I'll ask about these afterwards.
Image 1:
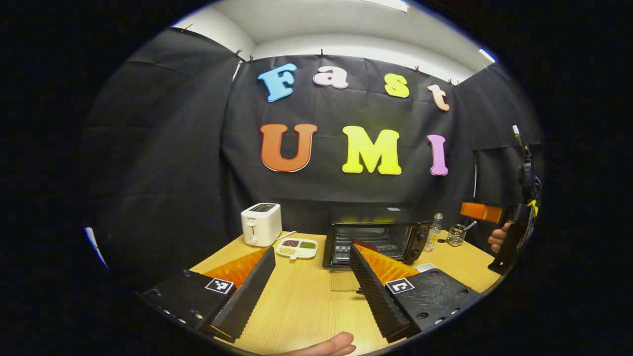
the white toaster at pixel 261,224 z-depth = 54 centimeters.
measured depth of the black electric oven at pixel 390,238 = 57 centimeters.
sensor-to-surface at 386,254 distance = 47 centimeters.
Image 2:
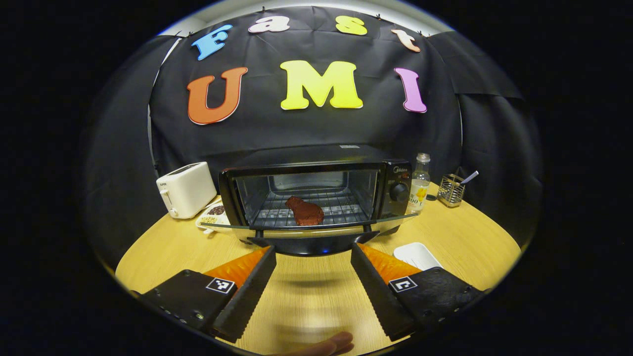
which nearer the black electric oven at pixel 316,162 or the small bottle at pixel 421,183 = The black electric oven.
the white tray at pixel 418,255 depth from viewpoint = 21 centimeters.
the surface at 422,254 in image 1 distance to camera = 46 centimeters.
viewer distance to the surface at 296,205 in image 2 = 36 centimeters.
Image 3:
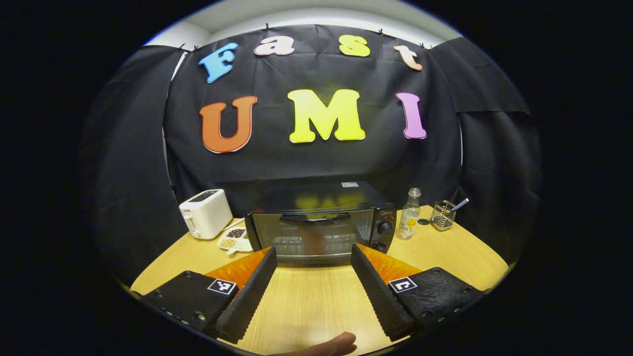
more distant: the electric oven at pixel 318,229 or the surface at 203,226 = The surface at 203,226.
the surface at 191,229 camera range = 42 centimeters.
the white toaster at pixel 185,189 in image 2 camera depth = 36 centimeters.
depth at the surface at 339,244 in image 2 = 14 centimeters.
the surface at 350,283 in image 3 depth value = 29 centimeters.
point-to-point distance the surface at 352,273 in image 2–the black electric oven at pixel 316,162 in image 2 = 23 centimeters.
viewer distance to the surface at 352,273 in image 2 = 23 centimeters.
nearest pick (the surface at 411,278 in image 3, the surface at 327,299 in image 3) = The surface at 411,278 in image 3.
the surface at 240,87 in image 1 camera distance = 74 centimeters.
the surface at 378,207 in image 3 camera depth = 30 centimeters.
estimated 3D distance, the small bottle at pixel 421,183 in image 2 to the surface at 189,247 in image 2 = 61 centimeters.
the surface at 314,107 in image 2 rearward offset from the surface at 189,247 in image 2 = 29 centimeters.
